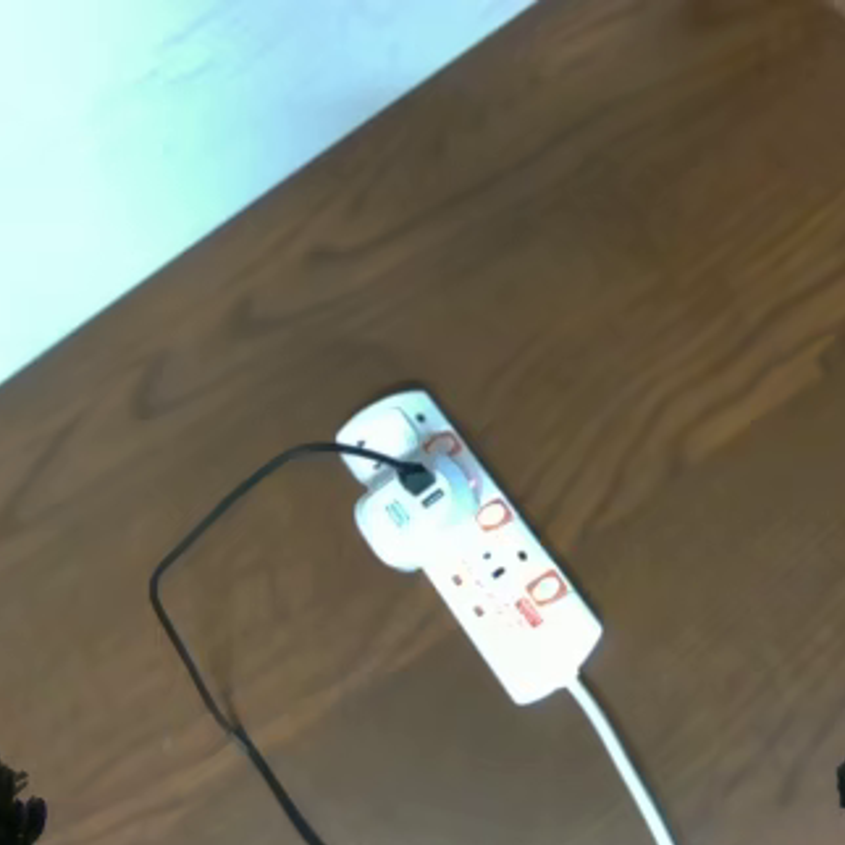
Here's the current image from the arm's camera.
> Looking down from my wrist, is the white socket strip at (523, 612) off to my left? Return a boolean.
False
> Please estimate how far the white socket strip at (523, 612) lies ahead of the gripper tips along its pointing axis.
34.0 cm.
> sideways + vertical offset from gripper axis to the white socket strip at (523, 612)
6.5 cm right, then 20.8 cm down.
